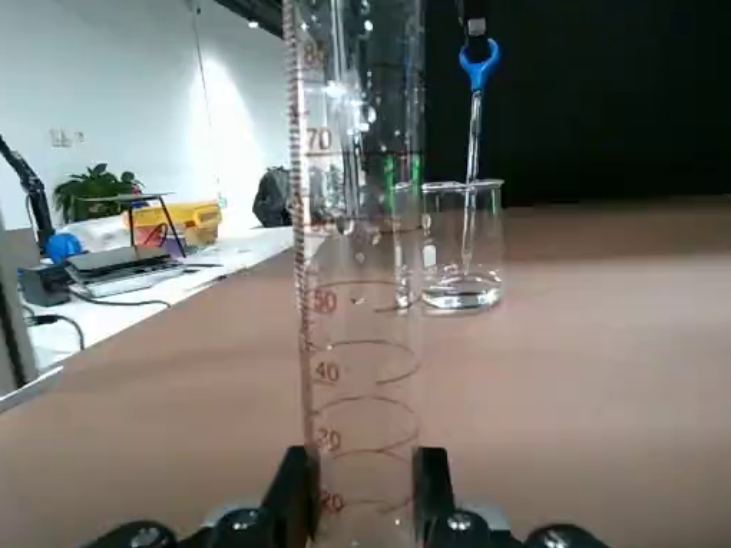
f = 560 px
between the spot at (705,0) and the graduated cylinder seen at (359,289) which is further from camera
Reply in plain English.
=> Between the spot at (705,0) and the graduated cylinder seen at (359,289), the greater distance from the camera belongs to the spot at (705,0).
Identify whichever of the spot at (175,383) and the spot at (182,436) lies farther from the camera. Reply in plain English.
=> Between the spot at (175,383) and the spot at (182,436), the greater distance from the camera belongs to the spot at (175,383).
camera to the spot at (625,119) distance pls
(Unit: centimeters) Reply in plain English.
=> Relative to the camera, the spot at (625,119) sits at a depth of 138.0 centimetres.
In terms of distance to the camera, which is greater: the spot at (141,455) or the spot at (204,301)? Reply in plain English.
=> Measured from the camera, the farther of the spot at (141,455) and the spot at (204,301) is the spot at (204,301).
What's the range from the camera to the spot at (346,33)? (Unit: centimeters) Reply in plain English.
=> The camera is separated from the spot at (346,33) by 11.0 centimetres.
